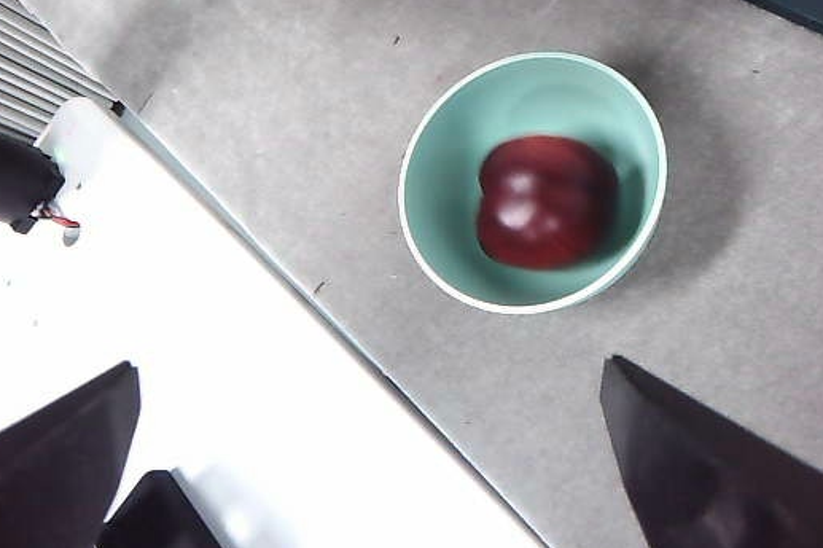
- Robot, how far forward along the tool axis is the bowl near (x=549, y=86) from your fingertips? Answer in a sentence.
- Only counting the approach direction, the bowl near (x=549, y=86) is forward of the fingertip plane by 23.7 cm.
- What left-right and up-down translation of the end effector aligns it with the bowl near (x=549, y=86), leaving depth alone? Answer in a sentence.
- To center the bowl near (x=549, y=86) on the tool axis, the gripper moves 8.5 cm to the right and 0.3 cm up.
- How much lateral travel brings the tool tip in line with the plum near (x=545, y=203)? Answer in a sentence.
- To line the gripper up with the plum near (x=545, y=203), it needs to move 7.4 cm to the right.
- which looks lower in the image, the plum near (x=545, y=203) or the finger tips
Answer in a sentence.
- The finger tips are lower in the image.
